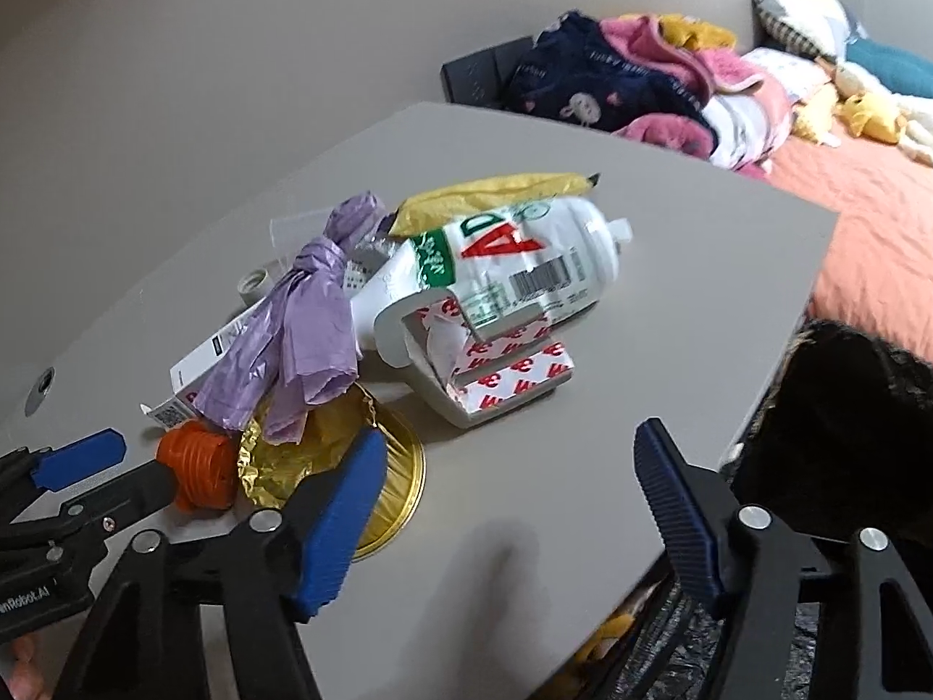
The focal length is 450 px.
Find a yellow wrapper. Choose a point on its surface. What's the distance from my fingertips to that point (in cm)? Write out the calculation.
Where the fingertips would meet: at (512, 439), depth ≈ 12.9 cm
Yellow wrapper: at (501, 189), depth ≈ 29.0 cm
Ahead = object depth - fingertip depth = 29.0 - 12.9 = 16.1 cm
Right of the fingertips ≈ -0.6 cm
Down from the fingertips ≈ -12.1 cm
Distance = √(ahead² + right² + down²) = √(16.1² + (-0.6)² + (-12.1)²) = 20.1 cm
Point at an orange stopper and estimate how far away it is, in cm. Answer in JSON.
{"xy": [201, 472], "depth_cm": 15.1}
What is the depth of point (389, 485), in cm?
15.7
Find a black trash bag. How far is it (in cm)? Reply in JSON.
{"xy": [871, 482], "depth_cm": 31.1}
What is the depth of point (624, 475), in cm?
16.3
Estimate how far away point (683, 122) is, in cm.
42.5
